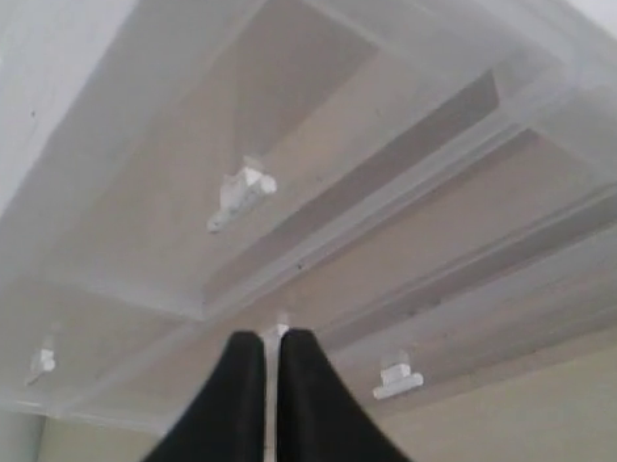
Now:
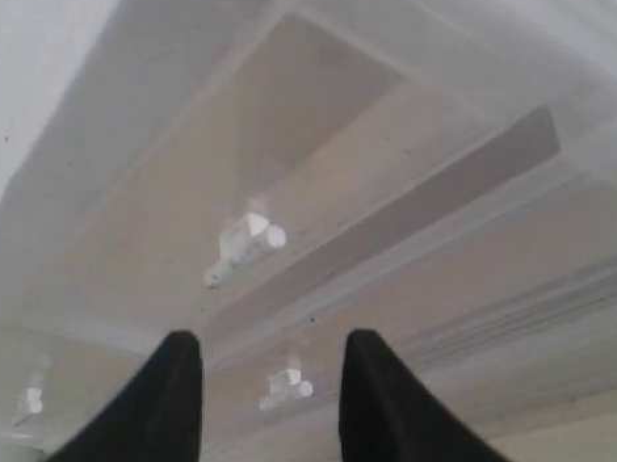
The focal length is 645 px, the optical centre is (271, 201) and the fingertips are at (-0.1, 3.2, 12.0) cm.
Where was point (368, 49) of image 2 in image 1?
[343, 21]
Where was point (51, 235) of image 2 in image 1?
[80, 185]
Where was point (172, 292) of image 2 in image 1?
[178, 244]
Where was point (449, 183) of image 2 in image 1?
[414, 139]
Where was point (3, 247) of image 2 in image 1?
[37, 198]
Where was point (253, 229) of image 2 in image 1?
[249, 179]
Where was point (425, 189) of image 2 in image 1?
[395, 146]
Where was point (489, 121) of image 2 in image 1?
[445, 84]
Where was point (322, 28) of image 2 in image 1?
[305, 2]
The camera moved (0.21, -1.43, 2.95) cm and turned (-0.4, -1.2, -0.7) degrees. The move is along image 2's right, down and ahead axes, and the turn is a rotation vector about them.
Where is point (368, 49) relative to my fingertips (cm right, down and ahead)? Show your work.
Match in image 1: (343, 21)
Lens distortion: small
With the camera's turn undone = (343, 21) rotated by (0.4, 1.2, 0.7) degrees = (359, 17)
Disparity in y = 17 − 49 = -32 px
Pixels from centre = 17 − 201 = -184 px
Depth = (focal length × move down − pixels from centre × move ahead) ÷ disparity = (645 × (-1.43) − (-184) × 2.95) ÷ (-32) = (-922.35 − (-542.8)) ÷ (-32) = -379.55 ÷ (-32) = 11.9 cm
Right of the camera = (x − centre x) × depth ÷ focal length = (368 − 271) × 11.9 ÷ 645 = 1.8 cm
Down from the camera = (y − centre y) × depth ÷ focal length = (49 − 201) × 11.9 ÷ 645 = -2.8 cm
From the fingertips = (right, down, depth) − fingertips = (1.8, -2.8, 11.9) − (-0.1, 3.2, 12.0) = (1.9, -6.0, -0.1) cm
Between the fingers? no
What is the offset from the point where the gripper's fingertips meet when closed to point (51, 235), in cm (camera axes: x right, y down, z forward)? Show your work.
Match in image 1: (80, 185)
Lens distortion: small
With the camera's turn undone = (80, 185) rotated by (0.4, 1.2, 0.7) degrees = (95, 178)
Disparity in y = 178 − 235 = -57 px
Pixels from centre = 178 − 201 = -23 px
Depth = (focal length × move down − pixels from centre × move ahead) ÷ disparity = (645 × (-1.43) − (-23) × 2.95) ÷ (-57) = (-922.35 − (-67.85)) ÷ (-57) = -854.5 ÷ (-57) = 15.0 cm
Right of the camera = (x − centre x) × depth ÷ focal length = (51 − 271) × 15.0 ÷ 645 = -5.1 cm
Down from the camera = (y − centre y) × depth ÷ focal length = (235 − 201) × 15.0 ÷ 645 = 0.8 cm
From the fingertips = (right, down, depth) − fingertips = (-5.1, 0.8, 15.0) − (-0.1, 3.2, 12.0) = (-5.0, -2.4, 3.0) cm
Between the fingers? no
